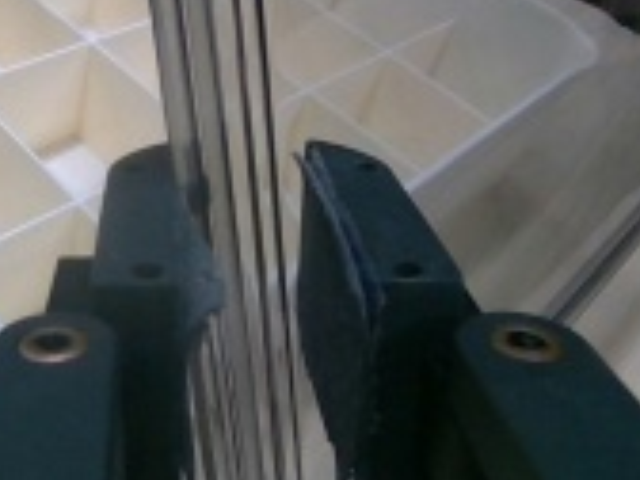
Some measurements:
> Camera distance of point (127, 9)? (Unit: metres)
Approximately 0.366 metres
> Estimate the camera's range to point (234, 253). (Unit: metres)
Approximately 0.091 metres
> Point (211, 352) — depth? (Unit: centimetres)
Approximately 9.1 centimetres
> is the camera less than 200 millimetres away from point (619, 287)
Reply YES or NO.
NO
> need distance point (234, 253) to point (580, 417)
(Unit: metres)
Approximately 0.038 metres
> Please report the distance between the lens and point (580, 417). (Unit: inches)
Approximately 2.7 inches
